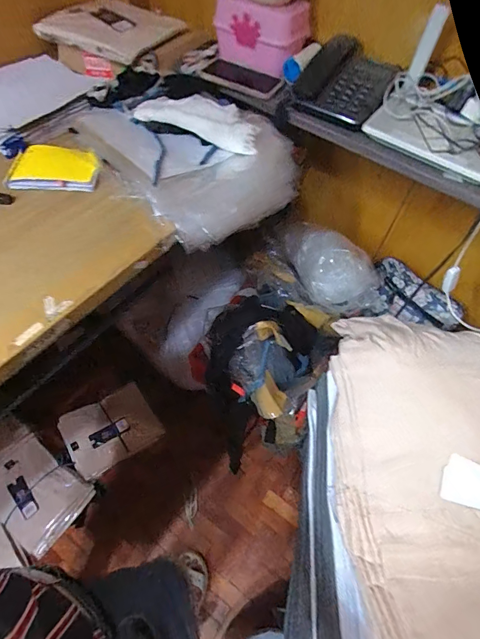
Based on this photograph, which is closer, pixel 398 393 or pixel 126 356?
pixel 398 393

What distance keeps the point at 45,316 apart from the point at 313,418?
55.3 centimetres

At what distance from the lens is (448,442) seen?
527 mm

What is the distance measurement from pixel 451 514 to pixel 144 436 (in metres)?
0.91

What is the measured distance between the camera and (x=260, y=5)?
692 millimetres

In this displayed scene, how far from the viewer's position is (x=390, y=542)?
0.50 metres

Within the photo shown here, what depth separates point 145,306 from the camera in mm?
1258

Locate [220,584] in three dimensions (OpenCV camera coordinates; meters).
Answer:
(-0.057, 0.753, 1.028)

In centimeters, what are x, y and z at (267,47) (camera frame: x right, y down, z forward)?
(5.6, -54.3, 72.0)

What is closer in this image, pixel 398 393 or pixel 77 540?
pixel 398 393

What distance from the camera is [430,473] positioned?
520 millimetres

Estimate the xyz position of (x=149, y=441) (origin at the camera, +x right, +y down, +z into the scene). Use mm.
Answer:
(-294, 397, 1181)

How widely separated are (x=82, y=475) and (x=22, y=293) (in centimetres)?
80.9

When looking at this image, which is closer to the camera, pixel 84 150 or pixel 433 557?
pixel 433 557

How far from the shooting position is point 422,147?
1.975 ft

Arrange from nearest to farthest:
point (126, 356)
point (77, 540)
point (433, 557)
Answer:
point (433, 557)
point (77, 540)
point (126, 356)

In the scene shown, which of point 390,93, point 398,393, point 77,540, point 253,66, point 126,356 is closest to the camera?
point 398,393

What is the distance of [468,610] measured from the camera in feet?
1.43

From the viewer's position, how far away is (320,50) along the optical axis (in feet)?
2.26

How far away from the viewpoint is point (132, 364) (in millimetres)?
1339

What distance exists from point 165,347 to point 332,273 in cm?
71.0

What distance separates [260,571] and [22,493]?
28.40 inches

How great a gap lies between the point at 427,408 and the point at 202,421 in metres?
0.86
